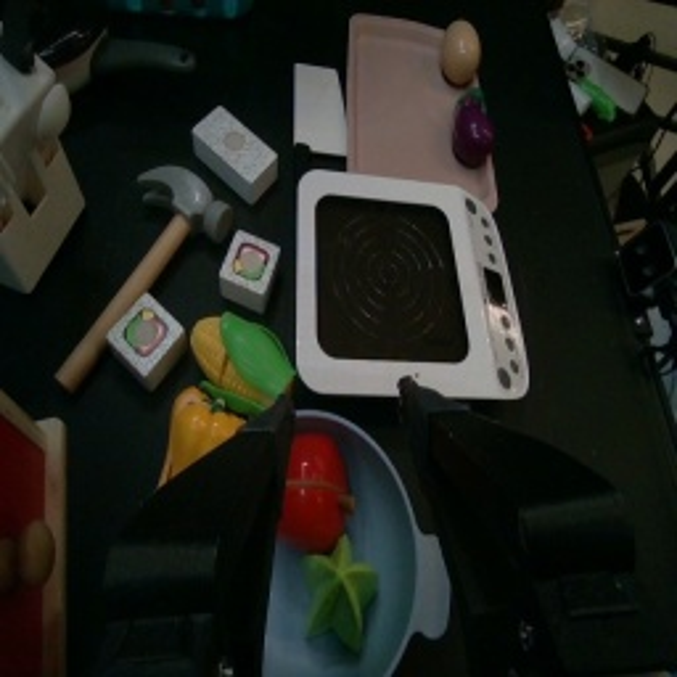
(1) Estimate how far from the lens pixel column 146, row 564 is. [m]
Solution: 0.070 m.
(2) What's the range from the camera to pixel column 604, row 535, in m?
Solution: I'd say 0.071 m.
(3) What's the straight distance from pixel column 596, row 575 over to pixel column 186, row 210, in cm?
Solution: Around 32.1 cm, point to point.
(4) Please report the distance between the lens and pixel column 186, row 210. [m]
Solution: I'd say 0.324 m.
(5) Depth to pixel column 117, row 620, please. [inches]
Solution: It's about 2.7 in away.
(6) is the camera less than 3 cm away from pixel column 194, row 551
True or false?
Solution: false
